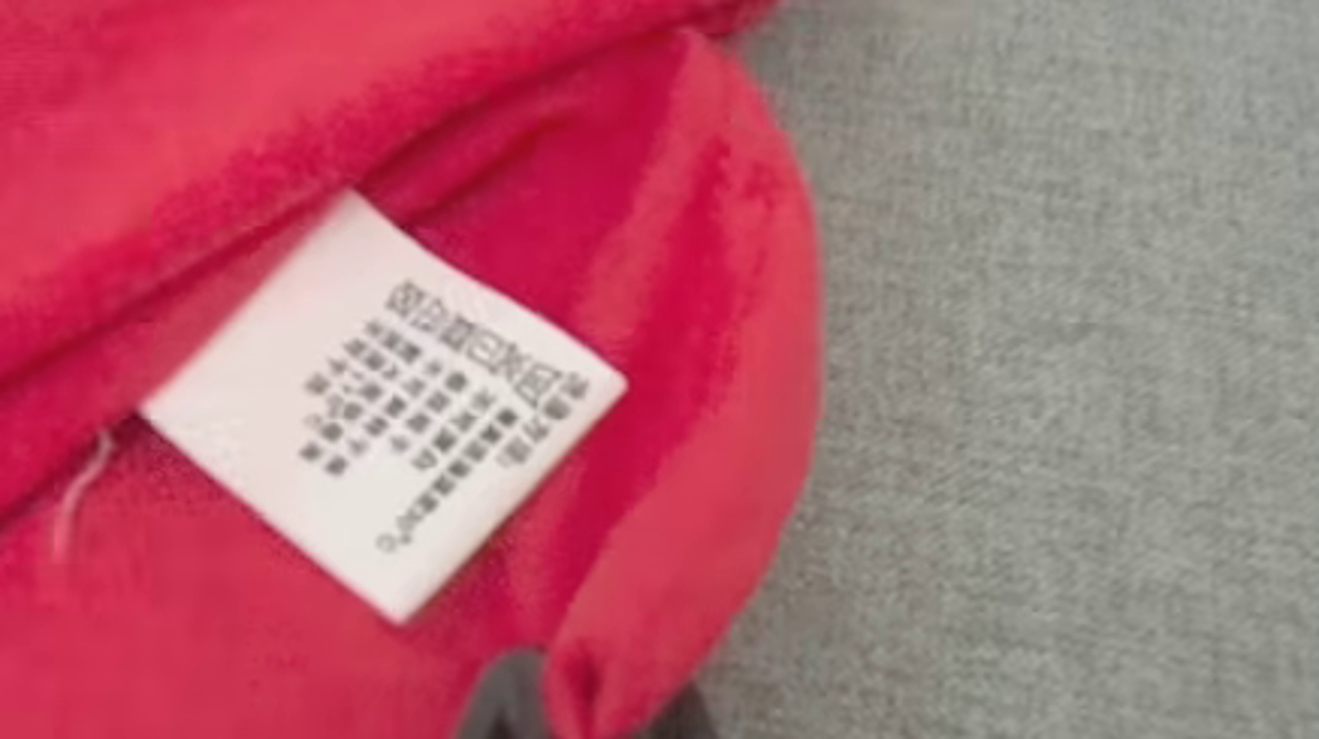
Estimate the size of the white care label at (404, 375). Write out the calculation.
Actual size: about 2.7 cm
Edge pixels: (267, 523), (487, 287)
Size in the image = sqrt((487 - 267)^2 + (523 - 287)^2) = 323 px
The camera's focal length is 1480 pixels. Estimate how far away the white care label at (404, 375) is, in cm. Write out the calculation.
Distance from the camera = focal length * actual size / size in the image = 1480 * 2.7 / 323 = 12.4 cm
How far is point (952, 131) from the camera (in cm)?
14.7
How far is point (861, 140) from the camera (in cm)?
14.6
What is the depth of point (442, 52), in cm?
13.0
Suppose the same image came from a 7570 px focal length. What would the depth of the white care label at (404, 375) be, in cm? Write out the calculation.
Distance from the camera = focal length * actual size / size in the image = 7570 * 2.7 / 323 = 63.3 cm
